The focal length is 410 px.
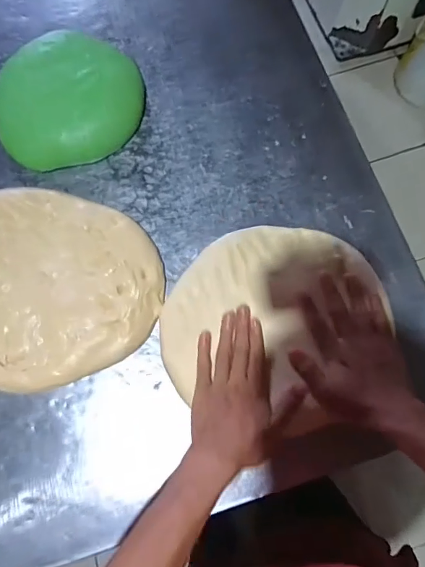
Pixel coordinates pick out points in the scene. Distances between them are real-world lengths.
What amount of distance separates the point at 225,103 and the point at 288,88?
0.100 m

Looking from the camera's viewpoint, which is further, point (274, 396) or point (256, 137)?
point (256, 137)

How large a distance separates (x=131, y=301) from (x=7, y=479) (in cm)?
25.9

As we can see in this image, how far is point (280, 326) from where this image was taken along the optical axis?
1.688 feet

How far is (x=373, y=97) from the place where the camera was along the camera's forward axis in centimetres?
162.3

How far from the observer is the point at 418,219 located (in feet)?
4.908

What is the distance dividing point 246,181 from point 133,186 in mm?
164

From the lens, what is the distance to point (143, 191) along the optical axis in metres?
0.586

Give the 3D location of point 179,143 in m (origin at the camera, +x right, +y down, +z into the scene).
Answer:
(-0.049, -0.208, 0.604)

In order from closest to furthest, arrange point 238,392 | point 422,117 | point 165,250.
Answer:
point 238,392, point 165,250, point 422,117

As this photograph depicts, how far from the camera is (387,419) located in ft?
1.418

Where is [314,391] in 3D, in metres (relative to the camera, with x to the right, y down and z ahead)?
(0.116, 0.124, 0.474)

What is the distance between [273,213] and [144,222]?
0.185 metres

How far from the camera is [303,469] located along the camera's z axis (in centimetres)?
51.9

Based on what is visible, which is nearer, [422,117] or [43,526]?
[43,526]

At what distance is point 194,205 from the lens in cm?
58.3

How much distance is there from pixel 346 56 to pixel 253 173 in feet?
4.450

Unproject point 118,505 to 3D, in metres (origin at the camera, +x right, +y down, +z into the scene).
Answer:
(-0.113, 0.265, 0.486)

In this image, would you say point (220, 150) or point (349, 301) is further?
point (220, 150)

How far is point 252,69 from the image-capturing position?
0.642m

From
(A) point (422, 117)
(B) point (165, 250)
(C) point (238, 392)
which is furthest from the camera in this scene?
(A) point (422, 117)

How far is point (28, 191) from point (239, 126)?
32.2 centimetres

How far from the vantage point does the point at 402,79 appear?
5.101ft
